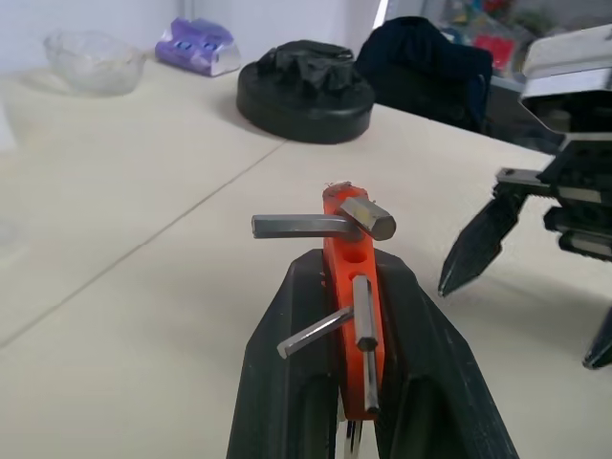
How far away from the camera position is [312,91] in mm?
451

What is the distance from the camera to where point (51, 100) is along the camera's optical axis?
427 mm

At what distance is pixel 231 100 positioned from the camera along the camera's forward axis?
529mm

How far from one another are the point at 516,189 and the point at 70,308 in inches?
10.46

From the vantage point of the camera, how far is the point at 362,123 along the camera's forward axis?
0.492 meters

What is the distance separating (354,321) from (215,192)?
0.966 feet

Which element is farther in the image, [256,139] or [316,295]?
[256,139]

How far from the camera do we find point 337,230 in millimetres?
74

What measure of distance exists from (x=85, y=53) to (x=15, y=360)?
418 mm

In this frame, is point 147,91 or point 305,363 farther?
point 147,91

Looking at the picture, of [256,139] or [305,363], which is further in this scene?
[256,139]

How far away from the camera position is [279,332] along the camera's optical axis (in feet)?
0.211

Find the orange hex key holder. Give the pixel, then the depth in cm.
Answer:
(339, 259), 7.3 cm

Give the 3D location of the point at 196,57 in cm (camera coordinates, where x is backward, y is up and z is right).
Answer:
(-57.6, 26.9, -16.5)

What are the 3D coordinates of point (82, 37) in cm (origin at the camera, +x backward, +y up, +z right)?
(-48.3, 25.3, -28.6)

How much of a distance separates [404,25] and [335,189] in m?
1.169

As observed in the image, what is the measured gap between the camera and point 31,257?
0.794ft

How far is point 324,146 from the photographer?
1.528 feet
